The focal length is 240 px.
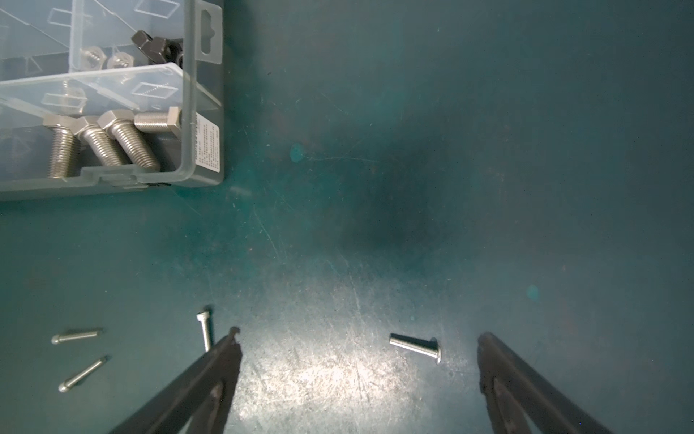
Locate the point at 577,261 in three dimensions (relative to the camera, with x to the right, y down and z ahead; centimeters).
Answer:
(16.7, 3.7, 18.5)

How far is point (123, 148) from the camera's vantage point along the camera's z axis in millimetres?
207

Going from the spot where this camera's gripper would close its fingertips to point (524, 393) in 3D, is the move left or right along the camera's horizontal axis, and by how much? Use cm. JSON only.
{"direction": "right", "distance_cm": 4.8}

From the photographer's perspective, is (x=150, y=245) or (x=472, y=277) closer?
(x=472, y=277)

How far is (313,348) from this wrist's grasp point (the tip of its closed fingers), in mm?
115

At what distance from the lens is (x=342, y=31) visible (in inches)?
8.49

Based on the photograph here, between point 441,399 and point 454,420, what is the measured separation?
0.053 ft

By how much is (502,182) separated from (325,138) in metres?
0.148

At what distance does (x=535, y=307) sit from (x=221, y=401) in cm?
20.7

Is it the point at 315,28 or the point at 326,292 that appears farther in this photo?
the point at 315,28

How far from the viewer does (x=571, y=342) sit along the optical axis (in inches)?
7.08

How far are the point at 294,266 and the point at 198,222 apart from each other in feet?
0.300

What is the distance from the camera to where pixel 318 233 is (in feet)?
0.655

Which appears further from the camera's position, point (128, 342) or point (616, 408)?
point (128, 342)

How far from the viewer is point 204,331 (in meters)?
0.198

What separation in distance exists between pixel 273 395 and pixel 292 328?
0.050 metres

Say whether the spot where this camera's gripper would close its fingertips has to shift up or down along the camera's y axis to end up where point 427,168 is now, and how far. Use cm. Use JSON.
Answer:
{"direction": "up", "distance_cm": 8.1}

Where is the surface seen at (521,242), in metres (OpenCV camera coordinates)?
(0.127, 0.024, 0.189)

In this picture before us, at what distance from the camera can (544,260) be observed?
186mm

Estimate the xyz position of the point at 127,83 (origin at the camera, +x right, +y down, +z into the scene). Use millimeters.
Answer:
(-160, -82, 170)

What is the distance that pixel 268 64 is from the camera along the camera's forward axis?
0.714 ft

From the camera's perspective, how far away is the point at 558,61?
20.0 cm

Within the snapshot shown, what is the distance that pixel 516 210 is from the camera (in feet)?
0.627

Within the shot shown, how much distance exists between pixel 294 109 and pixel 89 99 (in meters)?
0.150

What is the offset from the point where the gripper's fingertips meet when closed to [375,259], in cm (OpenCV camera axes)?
(1.6, -1.3, 10.0)
